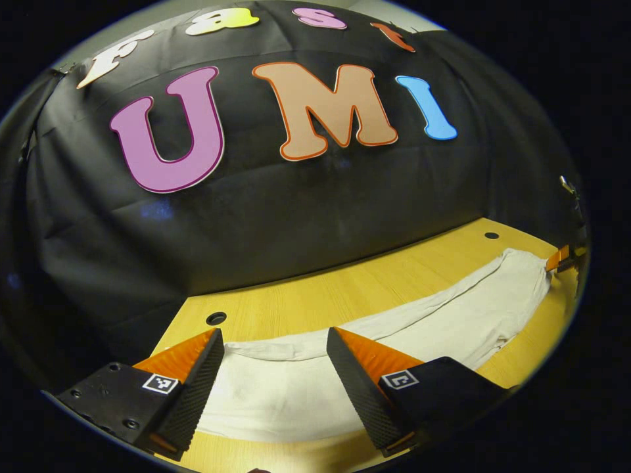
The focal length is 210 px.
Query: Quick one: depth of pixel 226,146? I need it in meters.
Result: 0.374 m.
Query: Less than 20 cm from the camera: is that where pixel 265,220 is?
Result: No.
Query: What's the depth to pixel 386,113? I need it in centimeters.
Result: 44.0 cm.
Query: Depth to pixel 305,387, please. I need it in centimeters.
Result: 21.2 cm.
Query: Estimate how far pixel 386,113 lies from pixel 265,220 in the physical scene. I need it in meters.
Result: 0.450 m.
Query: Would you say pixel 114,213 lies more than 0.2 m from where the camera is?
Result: Yes.
